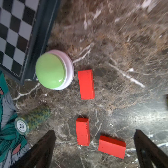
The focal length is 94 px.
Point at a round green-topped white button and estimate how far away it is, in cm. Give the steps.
Pixel: (52, 71)
Opposite edges: (35, 69), (74, 69)
Span in the image = 74 − 35 = 39 px
Actual span ≈ 8.3 cm
Distance = focal length × actual span ÷ span in the image = 94 × 8.3 ÷ 39 = 20.0 cm
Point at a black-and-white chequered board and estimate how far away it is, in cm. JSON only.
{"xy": [9, 33], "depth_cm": 20.2}
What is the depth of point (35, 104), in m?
0.27
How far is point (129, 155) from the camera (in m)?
0.22
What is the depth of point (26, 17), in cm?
18.6
